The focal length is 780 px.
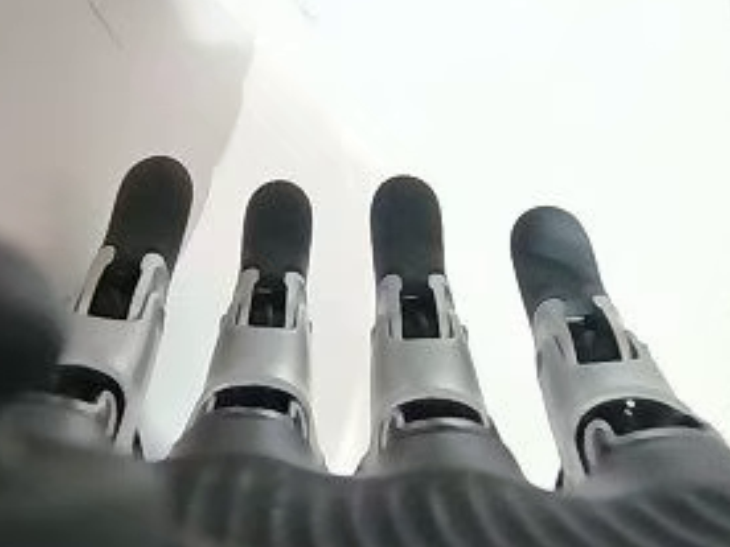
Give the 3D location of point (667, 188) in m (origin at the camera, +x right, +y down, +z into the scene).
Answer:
(0.230, -0.066, 0.630)

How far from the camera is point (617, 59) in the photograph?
58.2cm

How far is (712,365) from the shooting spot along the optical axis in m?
0.70

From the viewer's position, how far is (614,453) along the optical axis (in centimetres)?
9.0

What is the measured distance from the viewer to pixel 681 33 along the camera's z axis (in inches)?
22.71

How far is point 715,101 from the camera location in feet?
1.97

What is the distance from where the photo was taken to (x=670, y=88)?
0.59 metres

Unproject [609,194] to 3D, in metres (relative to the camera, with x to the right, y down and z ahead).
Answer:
(0.187, -0.063, 0.629)

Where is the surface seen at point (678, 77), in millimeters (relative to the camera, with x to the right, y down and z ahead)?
(226, -143, 591)

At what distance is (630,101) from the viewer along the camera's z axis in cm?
59.7

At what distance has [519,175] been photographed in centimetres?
61.8

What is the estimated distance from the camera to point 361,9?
0.55 m
